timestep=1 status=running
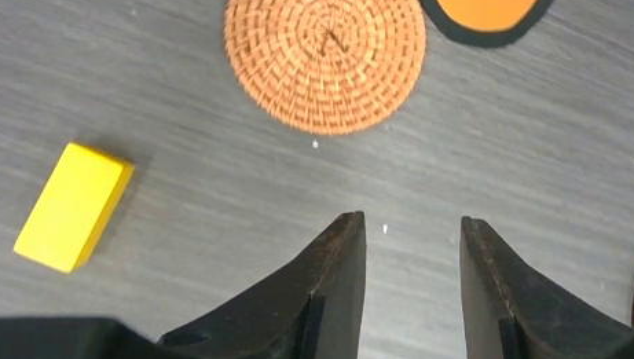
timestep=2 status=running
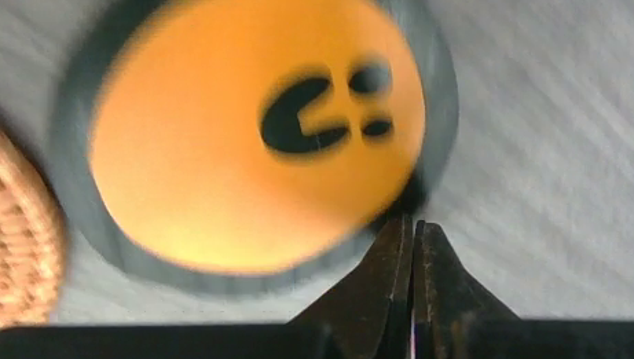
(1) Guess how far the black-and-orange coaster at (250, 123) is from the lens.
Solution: 12.7 cm.
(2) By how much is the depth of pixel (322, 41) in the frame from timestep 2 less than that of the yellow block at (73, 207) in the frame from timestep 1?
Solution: 15.6 cm.
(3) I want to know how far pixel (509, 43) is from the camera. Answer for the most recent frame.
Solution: 12.5 cm.
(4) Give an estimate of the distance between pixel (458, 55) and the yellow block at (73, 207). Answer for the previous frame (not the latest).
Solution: 19.6 cm.
